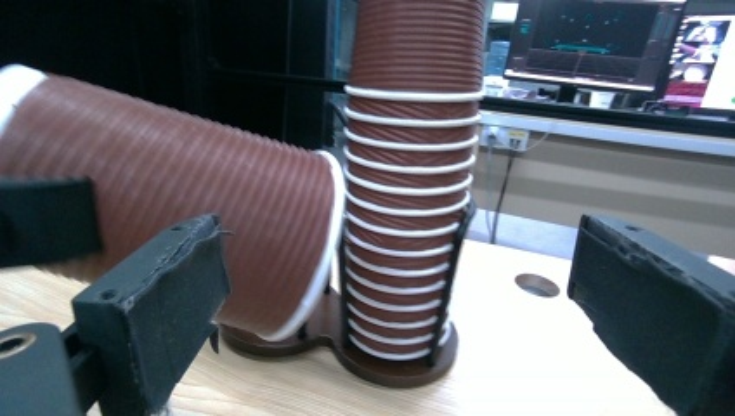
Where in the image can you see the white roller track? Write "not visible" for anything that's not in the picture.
not visible

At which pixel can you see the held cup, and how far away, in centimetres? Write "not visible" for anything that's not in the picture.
column 172, row 200, 12 centimeters

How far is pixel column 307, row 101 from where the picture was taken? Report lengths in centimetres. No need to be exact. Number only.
149

